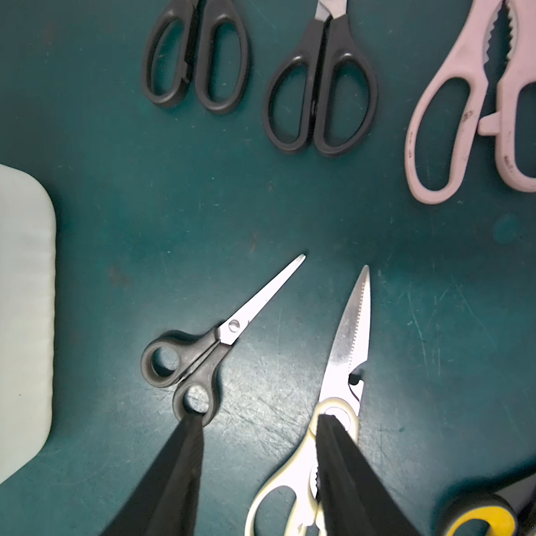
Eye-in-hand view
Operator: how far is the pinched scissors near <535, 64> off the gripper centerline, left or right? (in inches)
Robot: right by 6
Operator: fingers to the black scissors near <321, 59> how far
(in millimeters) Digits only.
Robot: 194
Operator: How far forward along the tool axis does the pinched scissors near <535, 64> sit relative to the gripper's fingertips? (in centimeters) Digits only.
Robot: 12
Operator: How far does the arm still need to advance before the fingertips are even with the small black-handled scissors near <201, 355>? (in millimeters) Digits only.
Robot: 102
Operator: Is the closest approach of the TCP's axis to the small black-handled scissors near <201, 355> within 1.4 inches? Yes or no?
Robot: No
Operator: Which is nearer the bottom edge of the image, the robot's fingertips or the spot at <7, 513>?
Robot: The spot at <7, 513>
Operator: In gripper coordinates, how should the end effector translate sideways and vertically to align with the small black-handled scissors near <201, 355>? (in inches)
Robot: left by 1; down by 2
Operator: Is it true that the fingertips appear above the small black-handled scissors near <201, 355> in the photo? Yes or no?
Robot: No
